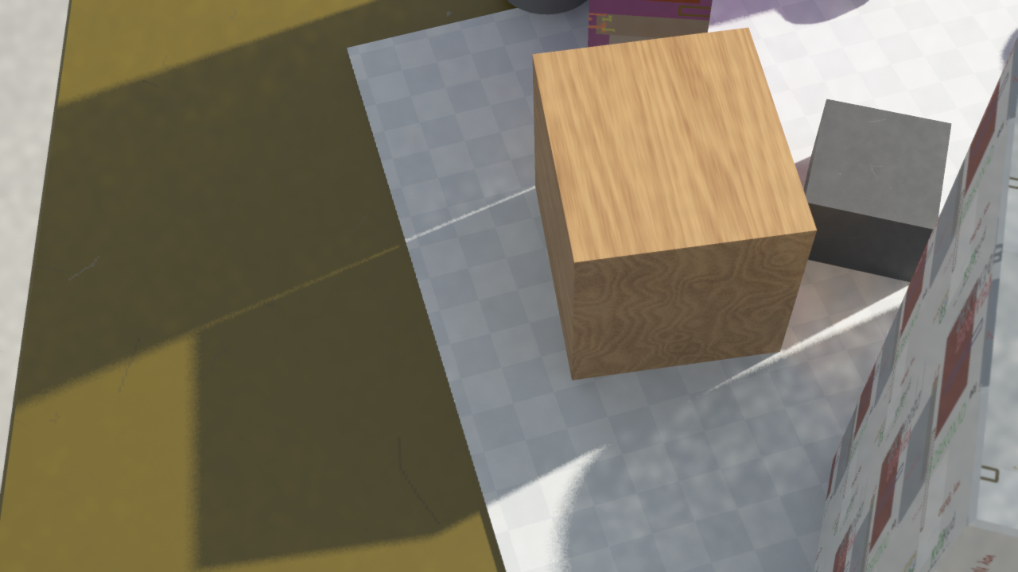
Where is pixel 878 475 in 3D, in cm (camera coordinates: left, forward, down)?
(-7.6, 26.0, 3.9)

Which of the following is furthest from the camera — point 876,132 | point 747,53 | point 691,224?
point 876,132

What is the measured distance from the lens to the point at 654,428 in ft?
1.196

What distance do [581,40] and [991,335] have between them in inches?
11.28

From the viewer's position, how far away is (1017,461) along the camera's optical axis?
0.171 metres

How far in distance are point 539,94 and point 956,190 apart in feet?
0.463

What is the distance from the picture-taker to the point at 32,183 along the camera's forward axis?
5.299 feet

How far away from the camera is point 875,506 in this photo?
254 millimetres

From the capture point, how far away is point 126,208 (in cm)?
41.6

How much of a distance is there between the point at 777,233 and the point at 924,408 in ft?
0.355

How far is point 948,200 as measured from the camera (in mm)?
250

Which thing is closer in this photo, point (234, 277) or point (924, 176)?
point (924, 176)

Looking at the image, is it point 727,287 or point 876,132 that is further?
point 876,132

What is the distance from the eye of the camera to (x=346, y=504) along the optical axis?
35.6cm

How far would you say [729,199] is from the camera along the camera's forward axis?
0.330 metres

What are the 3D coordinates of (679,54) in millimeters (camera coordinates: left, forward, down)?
(-49, 359, -66)

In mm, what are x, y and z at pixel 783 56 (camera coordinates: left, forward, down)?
(-97, 442, -81)

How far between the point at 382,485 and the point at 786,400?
12.0 cm

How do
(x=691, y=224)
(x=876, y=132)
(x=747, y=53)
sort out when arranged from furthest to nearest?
1. (x=876, y=132)
2. (x=747, y=53)
3. (x=691, y=224)

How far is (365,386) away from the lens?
37.7 cm

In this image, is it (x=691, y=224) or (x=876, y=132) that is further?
(x=876, y=132)

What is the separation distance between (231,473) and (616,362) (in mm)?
117

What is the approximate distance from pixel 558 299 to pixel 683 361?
42mm
